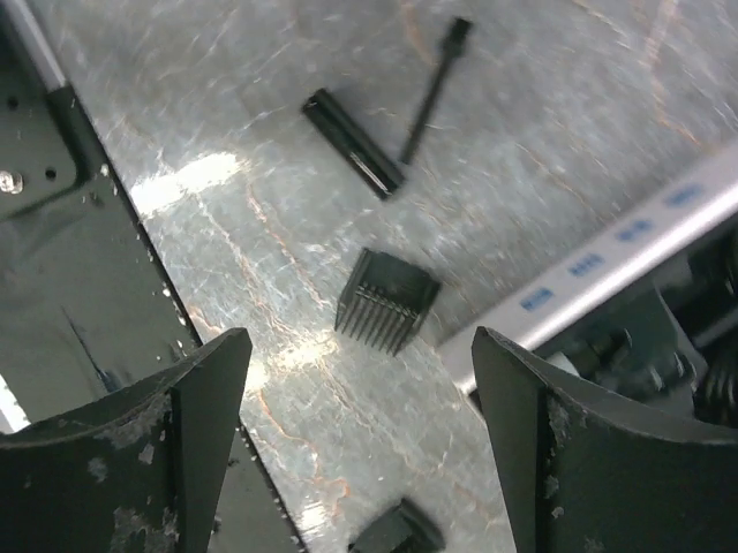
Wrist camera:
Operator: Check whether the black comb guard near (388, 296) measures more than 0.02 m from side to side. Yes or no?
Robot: Yes.
